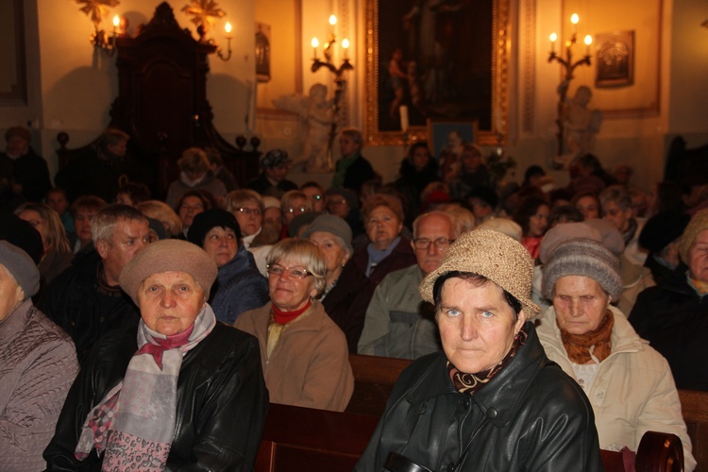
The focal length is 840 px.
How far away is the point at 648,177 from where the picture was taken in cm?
1667

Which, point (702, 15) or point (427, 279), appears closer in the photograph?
point (427, 279)

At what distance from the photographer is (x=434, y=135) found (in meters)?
16.2

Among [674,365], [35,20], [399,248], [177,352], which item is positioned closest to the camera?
[177,352]

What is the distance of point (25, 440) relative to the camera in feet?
11.1

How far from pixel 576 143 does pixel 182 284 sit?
578 inches

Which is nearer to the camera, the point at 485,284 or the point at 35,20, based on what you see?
the point at 485,284

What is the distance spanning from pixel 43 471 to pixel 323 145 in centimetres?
1285

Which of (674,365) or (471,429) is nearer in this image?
(471,429)

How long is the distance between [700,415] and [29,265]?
2.95 metres

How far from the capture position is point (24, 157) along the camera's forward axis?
397 inches

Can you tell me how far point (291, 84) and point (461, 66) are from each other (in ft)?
12.0

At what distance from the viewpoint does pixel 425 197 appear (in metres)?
9.97

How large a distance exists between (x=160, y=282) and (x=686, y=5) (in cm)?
1483

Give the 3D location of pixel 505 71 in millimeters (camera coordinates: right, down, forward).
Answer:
(3185, -3463, 17625)

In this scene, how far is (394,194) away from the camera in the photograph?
864 centimetres

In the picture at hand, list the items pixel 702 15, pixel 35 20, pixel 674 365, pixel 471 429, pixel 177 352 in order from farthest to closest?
pixel 702 15 > pixel 35 20 > pixel 674 365 > pixel 177 352 > pixel 471 429

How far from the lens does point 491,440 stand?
94.0 inches

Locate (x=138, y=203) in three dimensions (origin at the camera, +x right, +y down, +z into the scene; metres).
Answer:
(-1.86, -0.28, 7.21)

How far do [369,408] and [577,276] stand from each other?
1.28m

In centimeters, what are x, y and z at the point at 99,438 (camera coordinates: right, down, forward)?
(-95, 76, 314)

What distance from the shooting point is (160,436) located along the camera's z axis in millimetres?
3064

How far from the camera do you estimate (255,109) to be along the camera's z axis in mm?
14148
